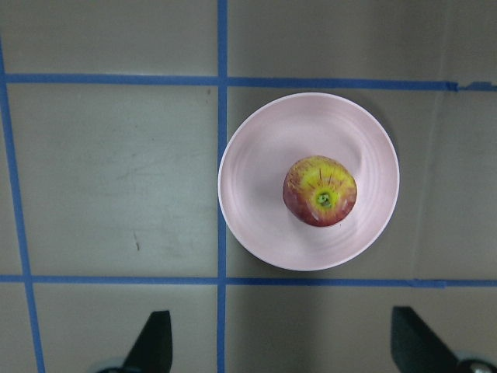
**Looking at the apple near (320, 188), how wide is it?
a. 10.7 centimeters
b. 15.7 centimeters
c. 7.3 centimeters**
c. 7.3 centimeters

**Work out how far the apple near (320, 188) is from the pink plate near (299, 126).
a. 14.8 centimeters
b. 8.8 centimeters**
b. 8.8 centimeters

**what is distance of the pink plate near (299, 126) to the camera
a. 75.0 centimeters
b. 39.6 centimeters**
b. 39.6 centimeters

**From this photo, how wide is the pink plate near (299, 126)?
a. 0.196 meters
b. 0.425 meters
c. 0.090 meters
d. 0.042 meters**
a. 0.196 meters

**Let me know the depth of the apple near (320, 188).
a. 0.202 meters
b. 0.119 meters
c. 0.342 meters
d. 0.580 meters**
c. 0.342 meters

